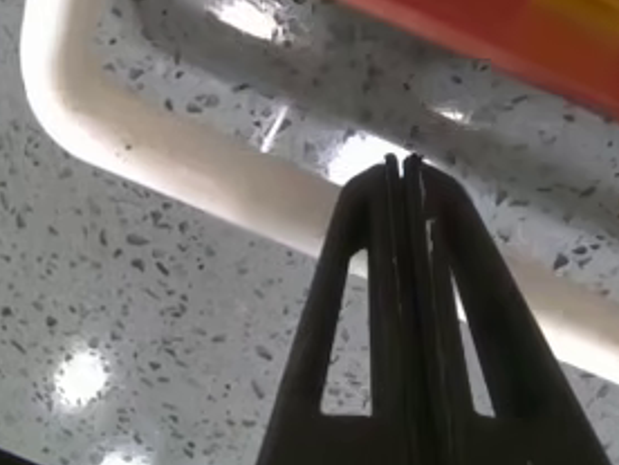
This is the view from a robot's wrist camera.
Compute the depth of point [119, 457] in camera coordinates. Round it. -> Around 22 cm.
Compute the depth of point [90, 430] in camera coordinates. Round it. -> Around 22 cm.
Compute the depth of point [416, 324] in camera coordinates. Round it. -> Around 9 cm.
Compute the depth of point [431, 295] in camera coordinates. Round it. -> Around 9 cm.
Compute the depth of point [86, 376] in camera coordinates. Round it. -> Around 20 cm.
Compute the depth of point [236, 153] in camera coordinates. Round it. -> Around 15 cm.
